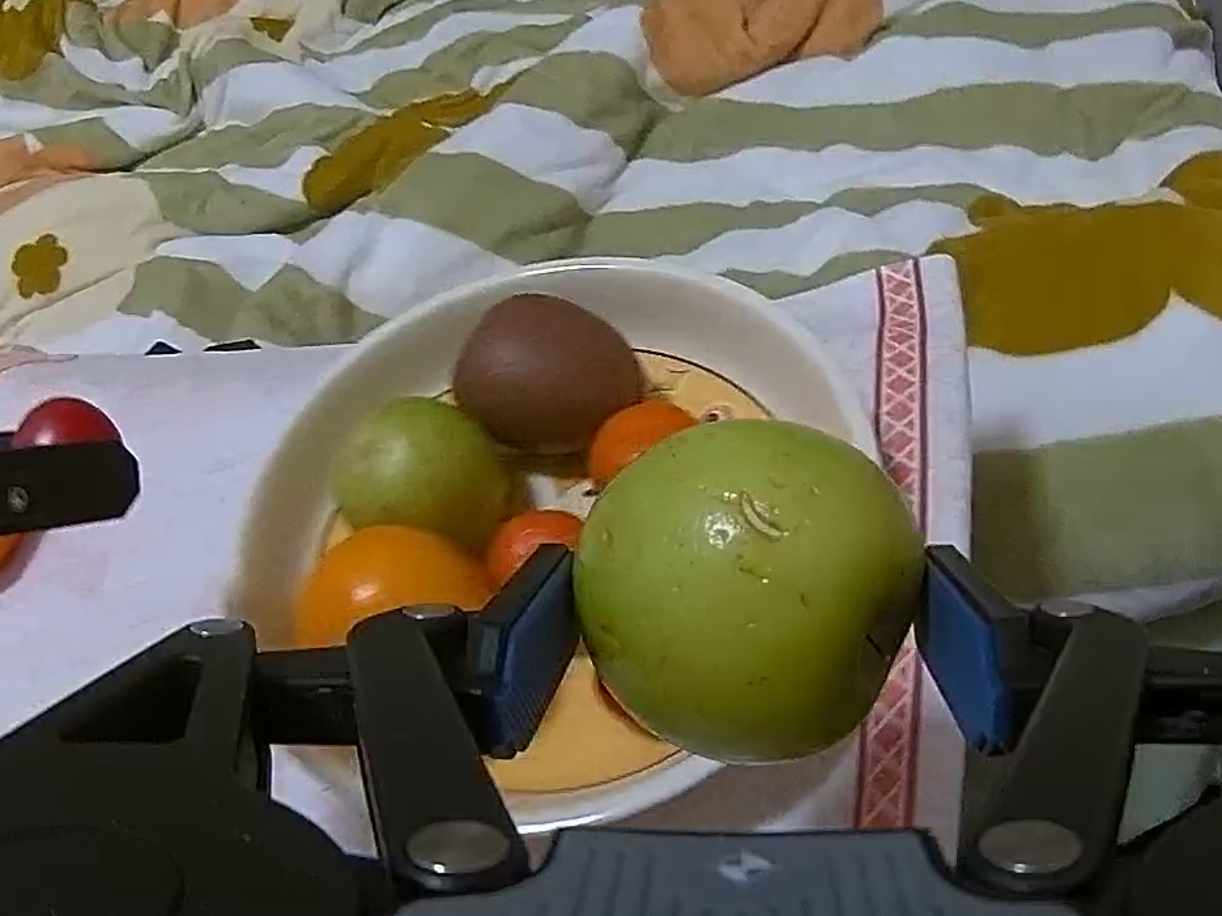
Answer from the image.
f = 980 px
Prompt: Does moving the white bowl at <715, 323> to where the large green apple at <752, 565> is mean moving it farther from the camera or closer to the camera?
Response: Closer

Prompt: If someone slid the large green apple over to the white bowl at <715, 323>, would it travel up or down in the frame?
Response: Up

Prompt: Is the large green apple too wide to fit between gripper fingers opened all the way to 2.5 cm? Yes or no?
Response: Yes

